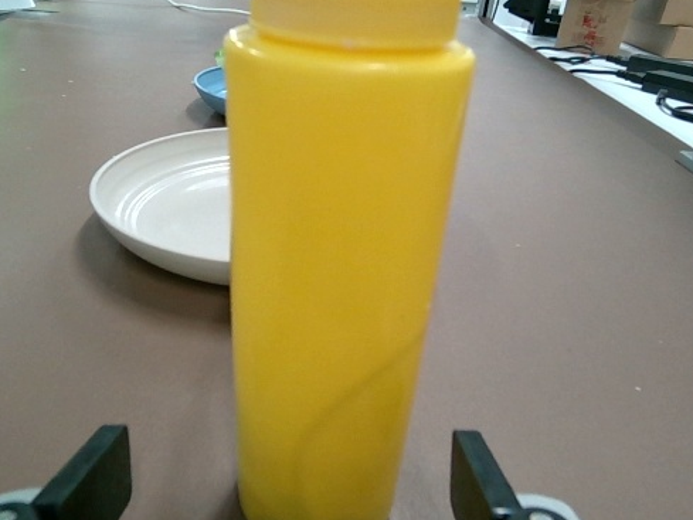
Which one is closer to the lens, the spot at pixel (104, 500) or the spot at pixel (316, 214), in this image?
The spot at pixel (316, 214) is nearer the lens.

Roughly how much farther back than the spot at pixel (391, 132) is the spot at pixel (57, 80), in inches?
Roughly 19.3 inches farther from the camera.

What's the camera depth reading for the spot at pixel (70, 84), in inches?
It's 22.4 inches away.

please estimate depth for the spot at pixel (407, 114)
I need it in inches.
3.5 inches.

